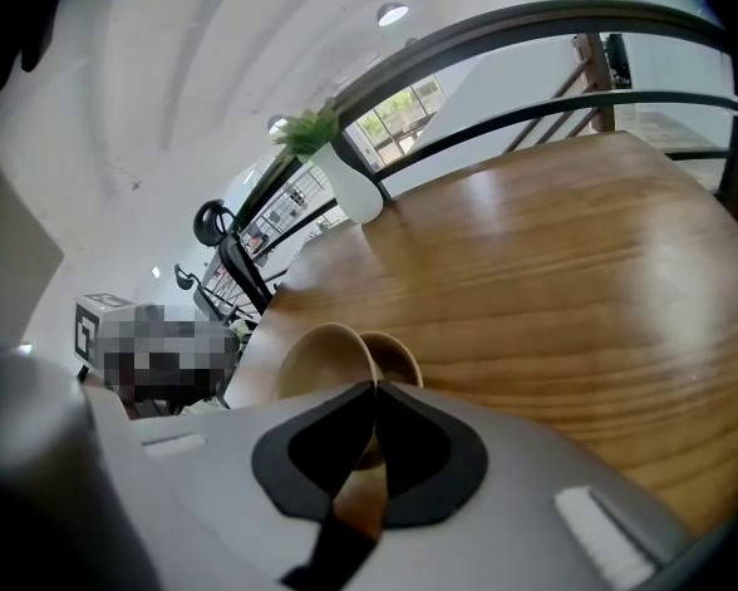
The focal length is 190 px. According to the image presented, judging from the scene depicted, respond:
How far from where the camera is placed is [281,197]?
5.129 meters

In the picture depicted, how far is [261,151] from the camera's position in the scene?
13.179 ft

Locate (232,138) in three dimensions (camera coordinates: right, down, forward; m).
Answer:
(-3.438, -3.846, 3.312)

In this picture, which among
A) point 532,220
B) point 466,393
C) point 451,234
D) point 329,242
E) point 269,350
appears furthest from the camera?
point 329,242

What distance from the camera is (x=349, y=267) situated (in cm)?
39.7

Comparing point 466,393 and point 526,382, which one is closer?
point 526,382

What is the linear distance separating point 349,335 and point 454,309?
0.127m

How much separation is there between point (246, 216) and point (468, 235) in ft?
3.080

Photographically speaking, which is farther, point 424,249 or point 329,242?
point 329,242

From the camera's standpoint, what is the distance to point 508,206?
0.223 meters

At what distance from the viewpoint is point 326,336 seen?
0.497 feet

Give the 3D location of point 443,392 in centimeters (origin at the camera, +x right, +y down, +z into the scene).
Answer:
(6.9, 9.2, 16.1)

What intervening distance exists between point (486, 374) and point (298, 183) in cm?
670.0

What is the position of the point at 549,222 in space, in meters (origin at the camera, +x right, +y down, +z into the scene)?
(0.222, -0.090, 0.170)

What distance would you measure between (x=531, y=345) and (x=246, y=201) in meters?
1.001

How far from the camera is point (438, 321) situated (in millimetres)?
206

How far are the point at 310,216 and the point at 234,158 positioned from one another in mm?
5354

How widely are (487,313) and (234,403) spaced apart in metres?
0.580

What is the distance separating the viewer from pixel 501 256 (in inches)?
7.67

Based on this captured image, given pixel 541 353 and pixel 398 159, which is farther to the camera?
pixel 398 159

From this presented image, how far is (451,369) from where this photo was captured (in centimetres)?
16.9

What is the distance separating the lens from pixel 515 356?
137mm

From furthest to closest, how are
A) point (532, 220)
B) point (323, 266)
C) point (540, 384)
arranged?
1. point (323, 266)
2. point (532, 220)
3. point (540, 384)
